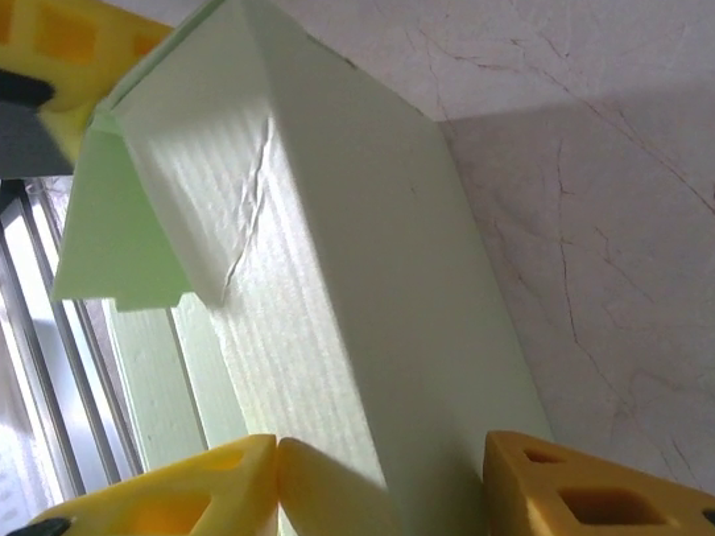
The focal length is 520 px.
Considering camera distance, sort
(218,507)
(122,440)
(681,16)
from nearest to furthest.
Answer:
(218,507) < (681,16) < (122,440)

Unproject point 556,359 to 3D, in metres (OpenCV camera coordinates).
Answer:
(0.060, 0.028, 0.155)

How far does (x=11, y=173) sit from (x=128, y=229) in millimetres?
29

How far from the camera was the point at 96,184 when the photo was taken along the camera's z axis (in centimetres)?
11.3

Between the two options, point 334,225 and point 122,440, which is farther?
point 122,440

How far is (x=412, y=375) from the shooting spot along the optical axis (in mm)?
92

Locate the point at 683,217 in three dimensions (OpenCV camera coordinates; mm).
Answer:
(89, -14, 137)

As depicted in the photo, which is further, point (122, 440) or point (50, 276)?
point (50, 276)

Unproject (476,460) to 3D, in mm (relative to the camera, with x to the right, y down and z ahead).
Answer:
(23, 37, 100)

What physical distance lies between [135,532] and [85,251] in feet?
0.254

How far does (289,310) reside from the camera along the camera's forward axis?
0.085 metres

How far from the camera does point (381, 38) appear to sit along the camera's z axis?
0.181m

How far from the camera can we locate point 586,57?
0.149 m

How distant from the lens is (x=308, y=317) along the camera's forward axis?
0.271 ft

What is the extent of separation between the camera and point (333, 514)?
8.2cm

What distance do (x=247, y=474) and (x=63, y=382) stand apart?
9.69 inches

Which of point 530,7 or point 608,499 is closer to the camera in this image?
point 608,499

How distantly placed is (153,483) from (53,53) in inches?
3.12

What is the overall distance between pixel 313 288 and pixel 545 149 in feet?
0.345

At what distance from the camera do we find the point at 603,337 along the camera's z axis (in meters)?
0.148

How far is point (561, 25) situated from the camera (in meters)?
0.152

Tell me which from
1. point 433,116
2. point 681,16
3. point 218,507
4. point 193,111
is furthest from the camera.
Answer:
point 433,116

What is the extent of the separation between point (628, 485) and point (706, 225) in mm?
96
